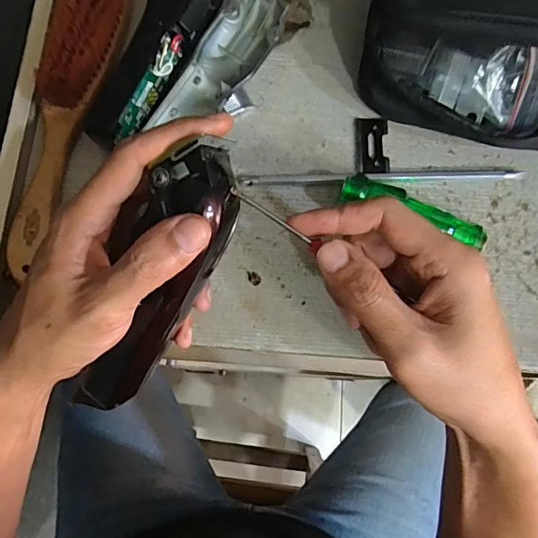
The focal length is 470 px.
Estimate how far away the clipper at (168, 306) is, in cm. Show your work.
Endpoints: (221, 147), (79, 404)
True span ~ 16.0 cm
Apparent span = sqrt((221 - 79)**2 + (404 - 147)**2) = 294 px
Depth = focal length * true span / apparent span = 470 * 16.0 / 294 = 25.6 cm
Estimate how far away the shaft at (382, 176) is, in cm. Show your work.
Endpoints: (236, 181), (525, 173)
True span ~ 19.5 cm
Apparent span = sqrt((525 - 236)**2 + (181 - 173)**2) = 289 px
Depth = focal length * true span / apparent span = 470 * 19.5 / 289 = 31.7 cm
